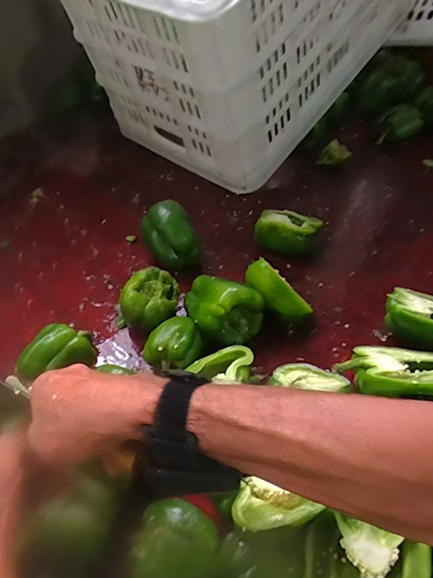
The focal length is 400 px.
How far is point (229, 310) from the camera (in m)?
0.456
